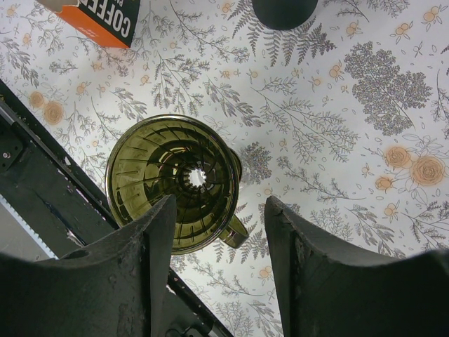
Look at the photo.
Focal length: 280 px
**Question:** If the gripper were to line up with the dripper, would it shift left or right?
**Answer:** left

**Question:** How far does the hand have to reach forward to get level with the dripper? Report lengths in cm. No need to be exact. Digits only.
**Answer:** 8

